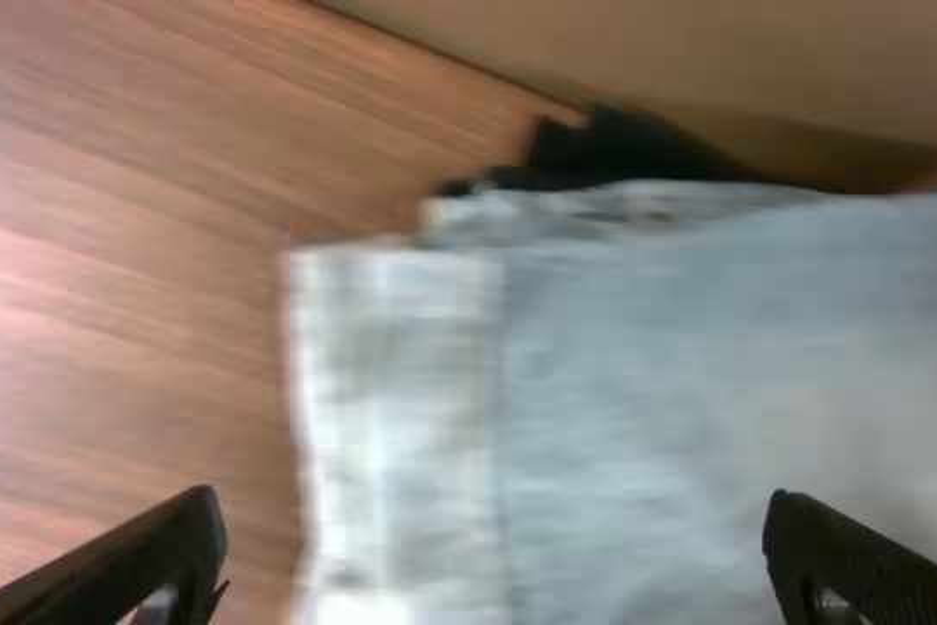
Q: Within 3.9 cm, is the end effector aimed at the black garment @ <608, 148>?
A: Nope
Q: what's the forward distance to the black garment @ <608, 148> from the fingertips along the tool axis
A: 18.7 cm
Q: Along the approach vector, what's the offset from the TCP to the pale denim shorts @ <703, 382>?
A: 10.5 cm
Q: Should the jaws be shifted right to match up with the pale denim shorts @ <703, 382>?
A: Yep
